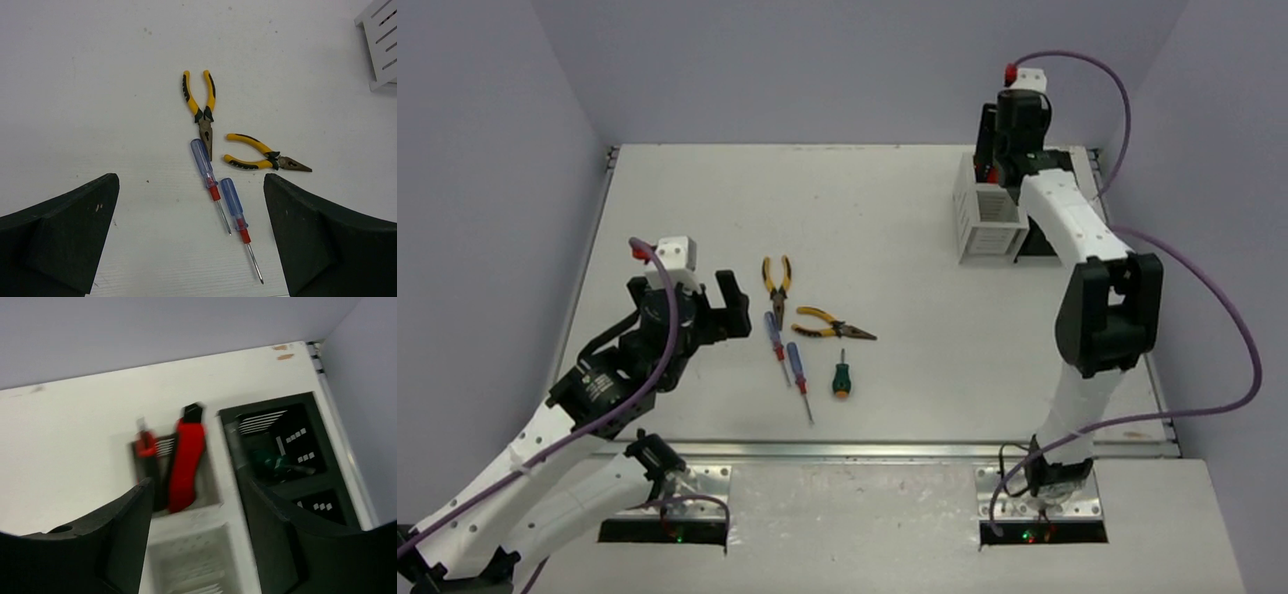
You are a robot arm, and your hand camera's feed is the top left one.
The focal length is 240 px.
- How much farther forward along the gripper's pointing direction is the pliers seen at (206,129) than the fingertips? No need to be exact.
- Approximately 20 cm.
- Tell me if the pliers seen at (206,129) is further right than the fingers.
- Yes.
